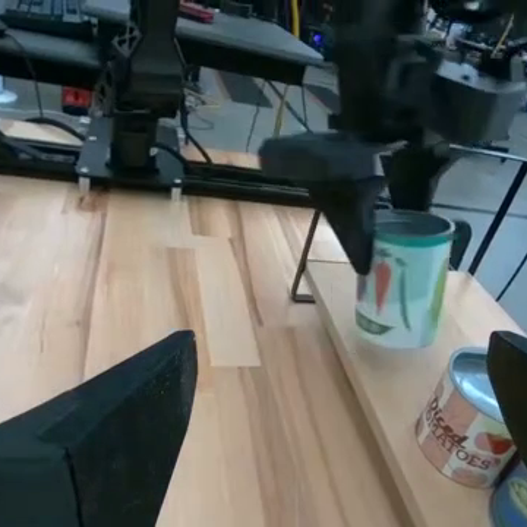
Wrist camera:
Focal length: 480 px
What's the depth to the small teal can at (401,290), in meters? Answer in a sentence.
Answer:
The depth of the small teal can at (401,290) is 0.325 m.
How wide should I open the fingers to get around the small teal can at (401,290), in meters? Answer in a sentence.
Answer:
Measured across, the small teal can at (401,290) comes to 0.054 m.
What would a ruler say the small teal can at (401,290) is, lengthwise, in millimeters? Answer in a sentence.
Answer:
The length of the small teal can at (401,290) is about 99 mm.
